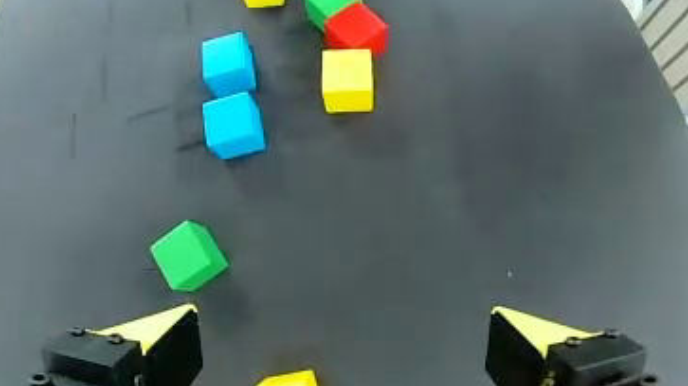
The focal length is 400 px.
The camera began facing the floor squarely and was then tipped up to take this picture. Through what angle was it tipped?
14 deg

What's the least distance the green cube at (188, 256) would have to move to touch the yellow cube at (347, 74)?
10.5cm

